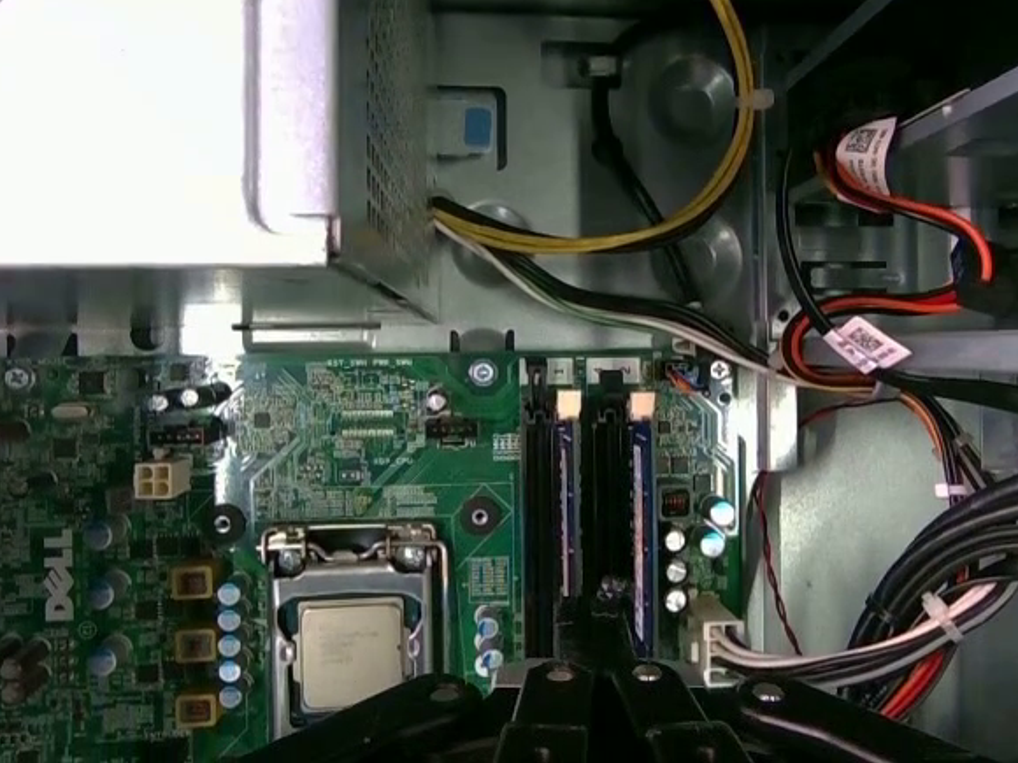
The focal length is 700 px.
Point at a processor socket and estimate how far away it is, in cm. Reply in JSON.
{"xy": [351, 642], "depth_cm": 20.0}
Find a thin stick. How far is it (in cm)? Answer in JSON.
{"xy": [638, 511], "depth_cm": 19.8}
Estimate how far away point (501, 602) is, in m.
0.211
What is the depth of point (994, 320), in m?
0.147
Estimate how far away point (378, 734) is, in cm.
9.2
